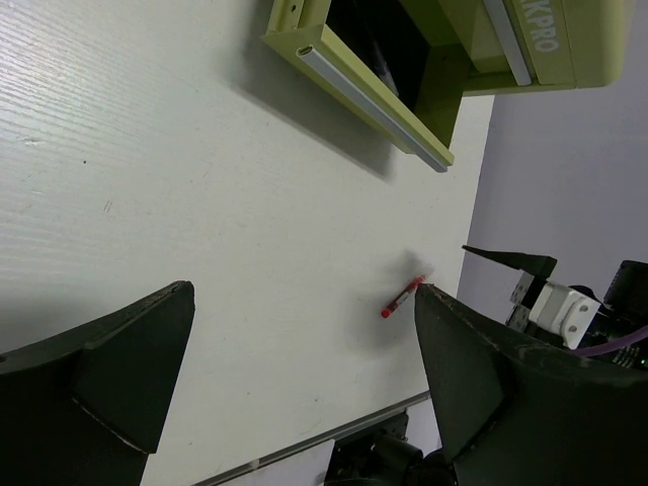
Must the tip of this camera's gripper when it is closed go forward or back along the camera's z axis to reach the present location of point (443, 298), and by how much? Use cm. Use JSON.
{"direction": "back", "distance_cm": 2.7}

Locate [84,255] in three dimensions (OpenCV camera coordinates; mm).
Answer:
(-130, 5, 222)

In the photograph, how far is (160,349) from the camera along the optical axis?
0.119 meters

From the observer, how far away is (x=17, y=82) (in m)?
0.187

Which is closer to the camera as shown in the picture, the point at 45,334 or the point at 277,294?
the point at 45,334

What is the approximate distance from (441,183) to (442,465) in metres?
0.381

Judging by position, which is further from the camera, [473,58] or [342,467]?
[342,467]

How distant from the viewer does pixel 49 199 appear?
20.4cm

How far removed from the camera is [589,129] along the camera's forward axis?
0.677m

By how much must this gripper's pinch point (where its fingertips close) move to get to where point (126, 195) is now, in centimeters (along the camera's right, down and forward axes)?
(-10.8, -4.7, 8.6)

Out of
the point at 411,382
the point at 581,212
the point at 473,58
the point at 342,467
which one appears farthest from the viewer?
the point at 581,212

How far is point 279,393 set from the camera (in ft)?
1.237

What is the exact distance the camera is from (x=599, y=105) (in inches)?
26.47

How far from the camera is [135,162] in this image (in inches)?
9.30

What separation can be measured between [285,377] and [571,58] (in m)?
0.379

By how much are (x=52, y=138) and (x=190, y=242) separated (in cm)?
10.3

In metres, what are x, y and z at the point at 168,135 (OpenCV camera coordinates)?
(-0.093, -0.070, 0.250)

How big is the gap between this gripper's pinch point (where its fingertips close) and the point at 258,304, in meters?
0.194

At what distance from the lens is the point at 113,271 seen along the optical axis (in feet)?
0.775

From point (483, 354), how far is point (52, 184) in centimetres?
21.7

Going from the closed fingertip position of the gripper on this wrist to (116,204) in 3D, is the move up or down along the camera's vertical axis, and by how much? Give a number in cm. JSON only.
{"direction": "up", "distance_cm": 4.2}

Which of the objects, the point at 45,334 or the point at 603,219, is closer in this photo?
the point at 45,334

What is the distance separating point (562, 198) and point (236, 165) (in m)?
0.631

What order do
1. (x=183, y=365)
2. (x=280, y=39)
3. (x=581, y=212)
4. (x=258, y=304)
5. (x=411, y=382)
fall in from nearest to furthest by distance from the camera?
(x=280, y=39), (x=183, y=365), (x=258, y=304), (x=411, y=382), (x=581, y=212)

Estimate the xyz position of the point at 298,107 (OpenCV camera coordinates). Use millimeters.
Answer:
(-15, -118, 337)

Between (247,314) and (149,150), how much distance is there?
0.494ft

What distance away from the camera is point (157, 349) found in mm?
117
